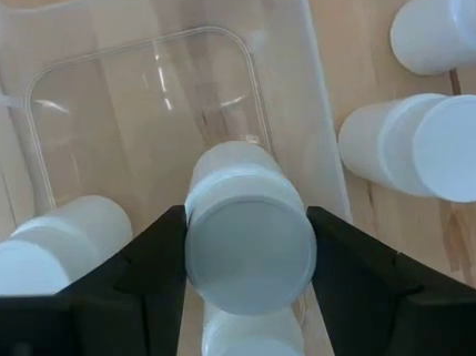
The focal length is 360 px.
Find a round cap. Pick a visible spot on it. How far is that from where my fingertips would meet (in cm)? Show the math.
Where the fingertips would meet: pixel (247, 221), depth ≈ 11.0 cm
Round cap: pixel (468, 139), depth ≈ 11.5 cm
Ahead = object depth - fingertip depth = 11.5 - 11.0 = 0.5 cm
Right of the fingertips ≈ 7.2 cm
Down from the fingertips ≈ -2.5 cm
Straight-line distance = √(ahead² + right² + down²) = √(0.5² + 7.2² + (-2.5)²) = 7.6 cm
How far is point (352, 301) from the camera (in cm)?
7.6
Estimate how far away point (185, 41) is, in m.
0.184
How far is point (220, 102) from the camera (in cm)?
18.6
